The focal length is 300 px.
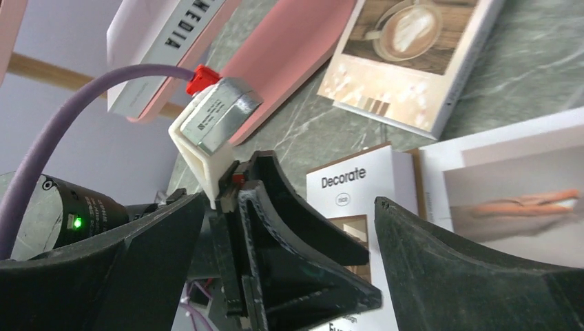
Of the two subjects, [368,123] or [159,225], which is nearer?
[159,225]

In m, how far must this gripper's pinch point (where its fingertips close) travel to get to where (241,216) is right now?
0.042

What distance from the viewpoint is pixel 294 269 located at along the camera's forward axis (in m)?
0.181

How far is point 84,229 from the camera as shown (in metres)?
0.144

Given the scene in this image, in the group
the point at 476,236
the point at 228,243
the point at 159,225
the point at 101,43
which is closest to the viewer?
the point at 159,225

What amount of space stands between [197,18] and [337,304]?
1.094 feet

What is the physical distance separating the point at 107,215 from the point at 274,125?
396 millimetres

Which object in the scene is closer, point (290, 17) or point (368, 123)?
point (368, 123)

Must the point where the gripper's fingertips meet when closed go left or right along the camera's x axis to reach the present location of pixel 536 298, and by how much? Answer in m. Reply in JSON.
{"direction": "right", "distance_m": 0.046}

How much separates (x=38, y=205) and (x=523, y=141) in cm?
34.3

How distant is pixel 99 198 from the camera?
16.4cm

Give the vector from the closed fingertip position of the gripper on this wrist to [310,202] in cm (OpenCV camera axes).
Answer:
(2.4, 3.2, 25.1)

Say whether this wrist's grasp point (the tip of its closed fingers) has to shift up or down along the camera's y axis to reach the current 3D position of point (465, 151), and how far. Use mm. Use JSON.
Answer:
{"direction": "up", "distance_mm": 31}

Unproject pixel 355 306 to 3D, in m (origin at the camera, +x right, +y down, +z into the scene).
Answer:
(0.038, 0.093, 0.194)

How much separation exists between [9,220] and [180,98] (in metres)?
0.672

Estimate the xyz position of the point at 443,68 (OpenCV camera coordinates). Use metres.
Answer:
(0.153, -0.100, 0.311)

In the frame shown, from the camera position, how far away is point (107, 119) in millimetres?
665

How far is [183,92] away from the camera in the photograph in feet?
2.457

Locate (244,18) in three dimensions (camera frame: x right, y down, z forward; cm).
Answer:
(-11.9, -32.6, 66.7)

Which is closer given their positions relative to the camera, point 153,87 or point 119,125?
point 153,87

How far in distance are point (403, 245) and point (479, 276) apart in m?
0.045

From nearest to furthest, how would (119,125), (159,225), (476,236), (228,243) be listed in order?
(159,225) → (228,243) → (476,236) → (119,125)

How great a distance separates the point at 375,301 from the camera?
0.641 feet

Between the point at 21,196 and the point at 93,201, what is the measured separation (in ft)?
0.110

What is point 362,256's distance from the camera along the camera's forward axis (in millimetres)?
251

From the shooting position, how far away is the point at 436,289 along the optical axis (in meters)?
0.082

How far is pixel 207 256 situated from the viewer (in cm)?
19.1
